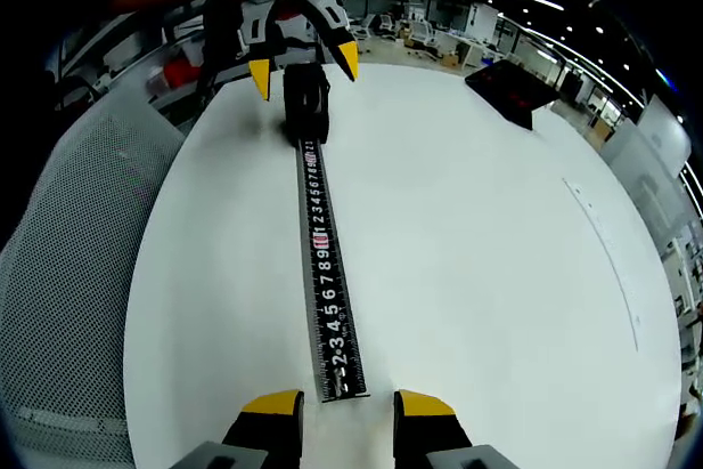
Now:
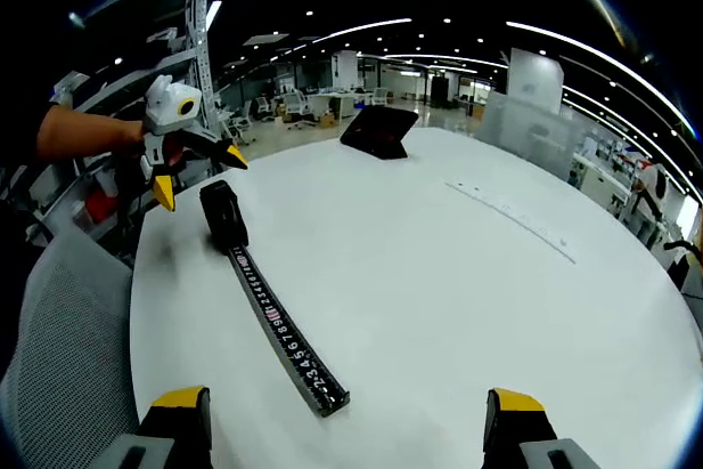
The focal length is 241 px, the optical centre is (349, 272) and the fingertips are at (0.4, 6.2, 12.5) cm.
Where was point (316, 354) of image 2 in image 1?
[352, 318]
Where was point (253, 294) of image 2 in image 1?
[306, 205]
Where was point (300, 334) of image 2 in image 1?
[343, 283]
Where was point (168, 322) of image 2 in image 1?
[203, 205]
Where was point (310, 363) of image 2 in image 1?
[340, 328]
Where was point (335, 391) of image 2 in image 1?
[353, 381]
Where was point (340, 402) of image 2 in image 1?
[352, 394]
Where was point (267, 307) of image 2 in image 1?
[317, 228]
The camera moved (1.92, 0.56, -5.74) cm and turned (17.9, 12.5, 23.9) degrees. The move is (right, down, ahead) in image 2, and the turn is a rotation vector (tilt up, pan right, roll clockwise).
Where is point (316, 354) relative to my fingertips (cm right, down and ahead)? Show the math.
Same point in image 1: (352, 318)
Lens distortion: small
Corrected for the turn = (352, 318) rotated by (-17.9, -12.5, -23.9) degrees = (335, 409)
Shift in y = 409 - 354 = 55 px
Pixels from centre = 409 - 272 = 137 px
Depth = (focal length · move down - pixels from centre · move ahead) / shift = (241 · 0.56 - 137 · (-5.74)) / 55 = (134.96 - (-786.38)) / 55 = 921.34 / 55 = 16.8 cm
Right of the camera ≈ -2.4 cm
Down from the camera ≈ 5.9 cm
From the fingertips = (right, down, depth) - fingertips = (-2.4, 5.9, 16.8) - (0.4, 6.2, 12.5) = (-2.8, -0.3, 4.3) cm
Would closing now pinch that exact spot? no
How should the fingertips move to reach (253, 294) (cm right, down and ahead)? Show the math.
Same point in image 1: (306, 205)
Lens distortion: too large to triangulate
Depth by eye ≈ 22.6 cm
Right of the camera ≈ -9.5 cm
Down from the camera ≈ 2.2 cm
From the fingertips = (right, down, depth) - fingertips = (-9.5, 2.2, 22.6) - (0.4, 6.2, 12.5) = (-9.9, -4.0, 10.1) cm
Would closing now pinch that exact spot? no
